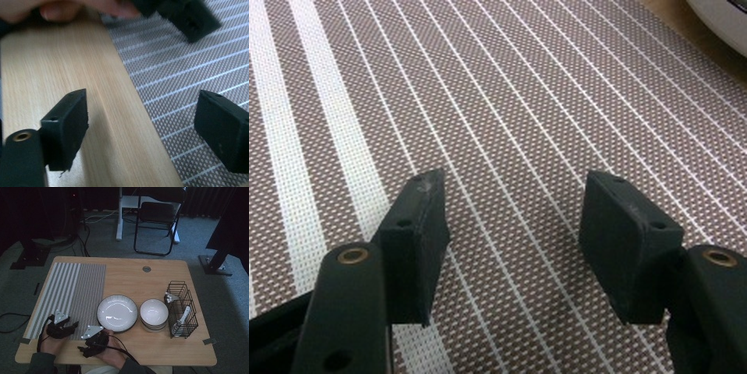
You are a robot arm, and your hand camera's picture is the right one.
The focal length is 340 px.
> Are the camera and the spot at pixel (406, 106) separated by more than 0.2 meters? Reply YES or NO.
NO
